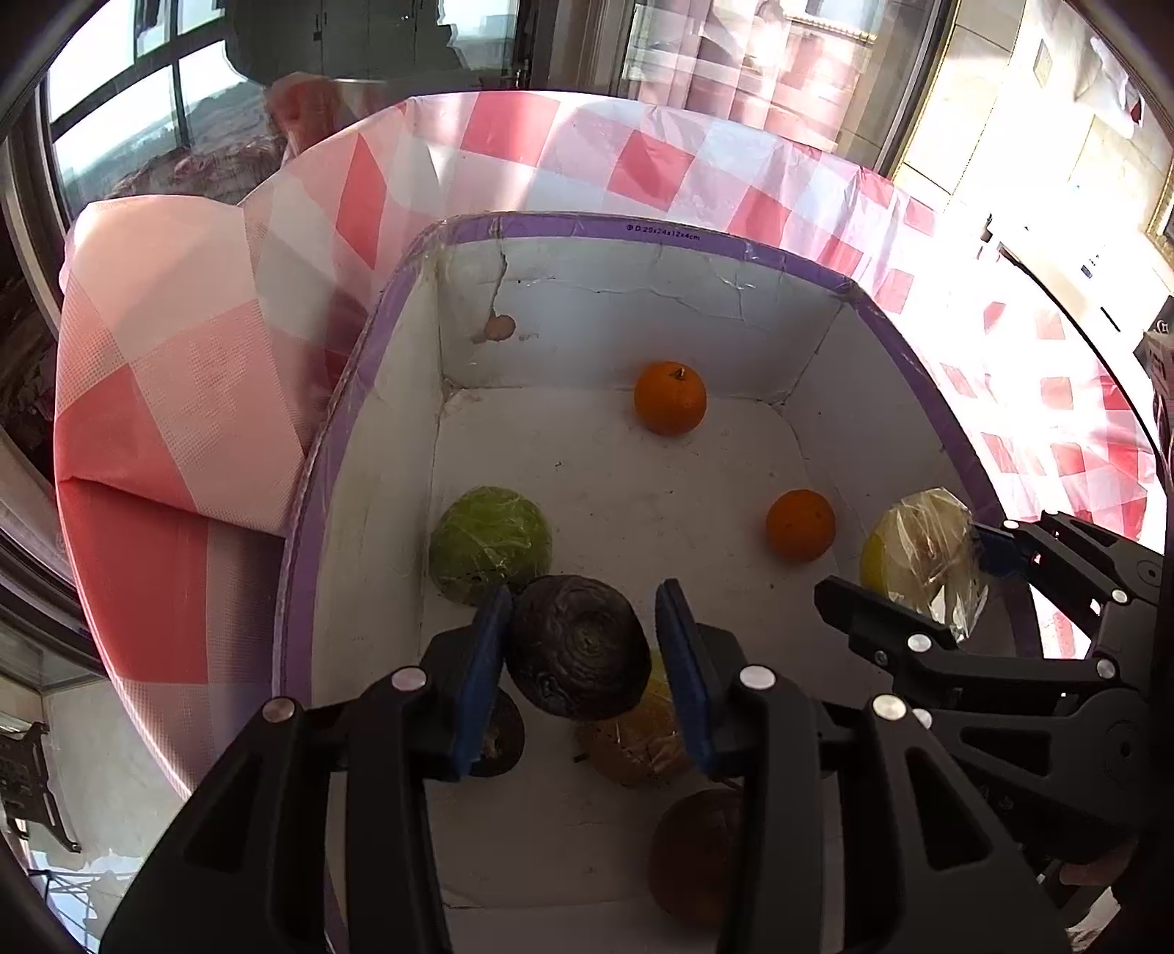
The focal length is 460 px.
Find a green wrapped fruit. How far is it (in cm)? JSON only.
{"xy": [490, 544], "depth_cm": 19.2}
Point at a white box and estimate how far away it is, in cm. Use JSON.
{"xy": [470, 309], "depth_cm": 22.6}
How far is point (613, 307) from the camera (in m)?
0.24
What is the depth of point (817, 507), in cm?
22.5
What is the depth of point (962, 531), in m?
0.12
